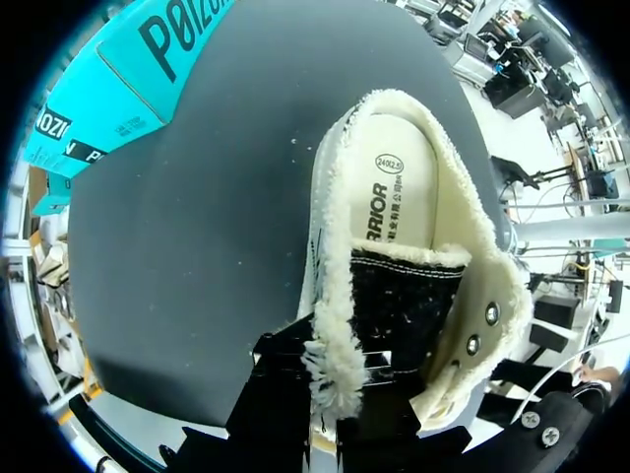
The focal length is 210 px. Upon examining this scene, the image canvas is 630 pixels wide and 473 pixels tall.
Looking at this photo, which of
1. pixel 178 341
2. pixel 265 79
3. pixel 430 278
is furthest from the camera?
pixel 265 79

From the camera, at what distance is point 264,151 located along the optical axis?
0.571ft

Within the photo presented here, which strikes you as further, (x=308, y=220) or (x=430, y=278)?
(x=308, y=220)

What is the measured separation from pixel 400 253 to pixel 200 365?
20.9cm

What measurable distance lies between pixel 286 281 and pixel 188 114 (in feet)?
0.693

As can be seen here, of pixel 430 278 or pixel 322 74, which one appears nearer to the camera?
pixel 430 278

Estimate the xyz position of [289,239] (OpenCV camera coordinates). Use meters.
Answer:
(-0.026, -0.002, 0.175)

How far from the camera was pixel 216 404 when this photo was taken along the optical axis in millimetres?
156

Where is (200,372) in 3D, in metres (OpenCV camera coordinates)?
(-0.125, 0.135, 0.157)

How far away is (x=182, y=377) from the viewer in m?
0.153

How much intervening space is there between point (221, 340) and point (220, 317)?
0.076 feet

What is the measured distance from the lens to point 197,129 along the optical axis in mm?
165

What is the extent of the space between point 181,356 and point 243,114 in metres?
0.256

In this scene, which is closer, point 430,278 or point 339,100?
point 430,278

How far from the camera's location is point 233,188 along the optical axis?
170mm

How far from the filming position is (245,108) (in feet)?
0.567

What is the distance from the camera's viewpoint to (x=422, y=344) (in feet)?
0.273

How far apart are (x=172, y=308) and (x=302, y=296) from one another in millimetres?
131

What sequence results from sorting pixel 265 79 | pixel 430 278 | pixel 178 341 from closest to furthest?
pixel 430 278
pixel 178 341
pixel 265 79

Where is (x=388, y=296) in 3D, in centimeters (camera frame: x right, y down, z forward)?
(2.9, 2.3, 8.5)

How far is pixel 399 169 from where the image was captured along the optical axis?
13.2cm

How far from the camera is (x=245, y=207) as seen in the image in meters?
0.170

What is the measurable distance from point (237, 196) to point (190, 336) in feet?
0.468
